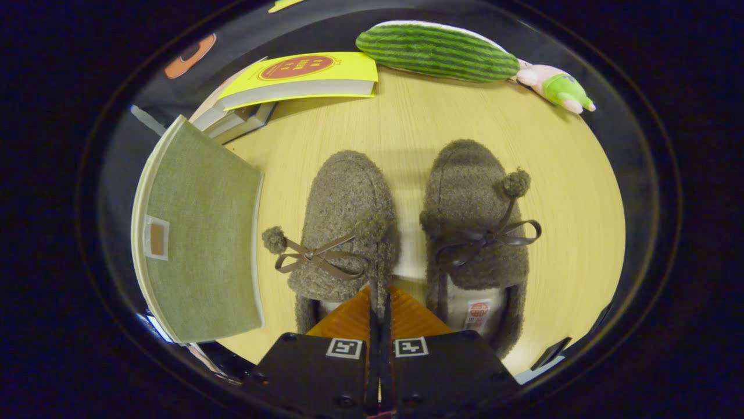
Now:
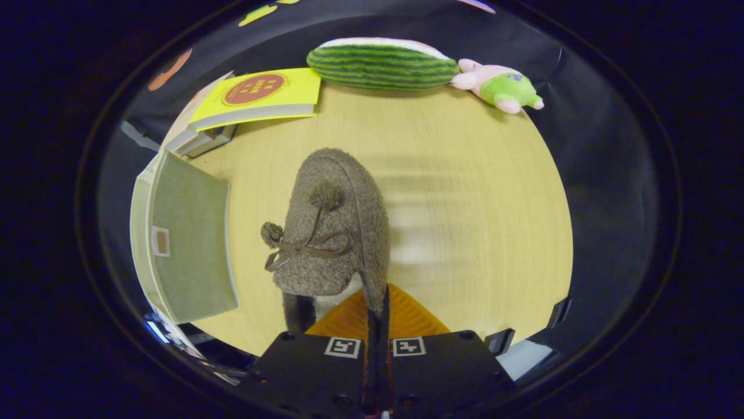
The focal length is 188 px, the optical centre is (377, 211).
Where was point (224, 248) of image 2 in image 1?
[248, 252]
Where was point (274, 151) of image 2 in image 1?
[324, 133]
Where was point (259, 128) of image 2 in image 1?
[303, 110]
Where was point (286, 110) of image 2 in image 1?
[339, 87]
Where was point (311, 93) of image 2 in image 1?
[368, 71]
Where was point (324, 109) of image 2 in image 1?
[383, 91]
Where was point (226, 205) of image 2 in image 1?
[256, 198]
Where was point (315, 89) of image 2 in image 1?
[373, 68]
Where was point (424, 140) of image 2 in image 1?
[505, 132]
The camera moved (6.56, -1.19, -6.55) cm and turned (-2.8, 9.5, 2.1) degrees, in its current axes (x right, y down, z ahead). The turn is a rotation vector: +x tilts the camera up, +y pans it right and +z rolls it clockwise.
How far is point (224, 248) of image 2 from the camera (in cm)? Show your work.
Match in image 1: (248, 252)
Lens distortion: too large to triangulate
Depth ≈ 24.3 cm
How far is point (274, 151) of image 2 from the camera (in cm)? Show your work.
Match in image 1: (324, 133)
Lens distortion: too large to triangulate
Depth ≈ 28.1 cm
